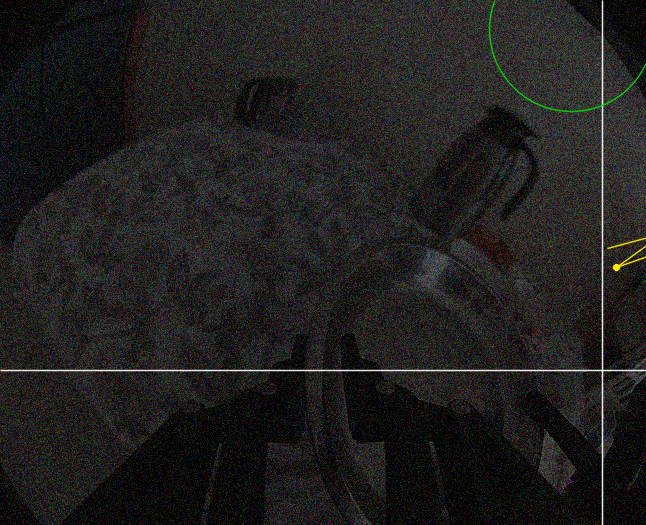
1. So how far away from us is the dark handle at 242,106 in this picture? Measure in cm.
The camera is 38.0 cm from the dark handle at 242,106.
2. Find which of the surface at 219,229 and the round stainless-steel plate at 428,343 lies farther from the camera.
Probably the surface at 219,229.
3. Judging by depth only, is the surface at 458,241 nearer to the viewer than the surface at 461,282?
no
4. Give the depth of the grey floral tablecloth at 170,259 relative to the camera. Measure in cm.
Roughly 22.5 cm from the viewpoint.
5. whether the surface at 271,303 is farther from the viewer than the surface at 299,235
no
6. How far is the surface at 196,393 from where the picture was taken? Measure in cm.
It's 16.8 cm away.
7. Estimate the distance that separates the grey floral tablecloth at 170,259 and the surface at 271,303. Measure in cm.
Somewhere around 12.0 cm.
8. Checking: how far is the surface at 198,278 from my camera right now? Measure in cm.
About 22.6 cm from the camera.
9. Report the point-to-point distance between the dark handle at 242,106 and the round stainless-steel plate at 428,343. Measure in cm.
Estimated: 49.5 cm.
